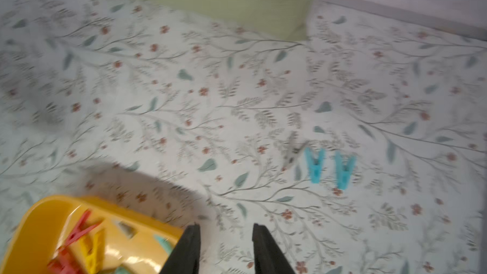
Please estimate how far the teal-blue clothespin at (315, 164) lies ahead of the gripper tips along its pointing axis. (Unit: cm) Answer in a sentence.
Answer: The teal-blue clothespin at (315, 164) lies ahead of the gripper tips, along the gripper axis, by 18.8 centimetres.
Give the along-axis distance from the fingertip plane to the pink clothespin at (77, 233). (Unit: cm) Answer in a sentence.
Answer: Projected onto the approach axis, the distance from the fingertips to the pink clothespin at (77, 233) comes to 12.7 centimetres.
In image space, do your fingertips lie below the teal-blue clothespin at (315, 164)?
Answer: Yes.
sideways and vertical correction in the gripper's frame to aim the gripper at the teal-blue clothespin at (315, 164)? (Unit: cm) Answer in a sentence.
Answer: The alignment correction needed for the teal-blue clothespin at (315, 164) in the gripper frame is 14.7 centimetres right and 9.0 centimetres down.
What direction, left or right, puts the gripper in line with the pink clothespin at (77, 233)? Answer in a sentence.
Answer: From the hand's current position, the pink clothespin at (77, 233) is to the left.
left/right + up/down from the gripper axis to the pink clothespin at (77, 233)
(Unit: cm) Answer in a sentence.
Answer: The alignment correction needed for the pink clothespin at (77, 233) in the end effector's frame is 23.8 centimetres left and 17.3 centimetres down.
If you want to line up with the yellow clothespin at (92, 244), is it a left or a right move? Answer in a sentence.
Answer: Horizontally, the yellow clothespin at (92, 244) is offset from the gripper to the left.
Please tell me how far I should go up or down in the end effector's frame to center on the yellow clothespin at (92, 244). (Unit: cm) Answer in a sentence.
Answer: In gripper coordinates, the vertical correction needed to align with the yellow clothespin at (92, 244) is 19.4 centimetres down.
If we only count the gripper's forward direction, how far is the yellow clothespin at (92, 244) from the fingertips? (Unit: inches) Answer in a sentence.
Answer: The forward distance from the fingertips along the approach axis to the yellow clothespin at (92, 244) is 4.9 inches.
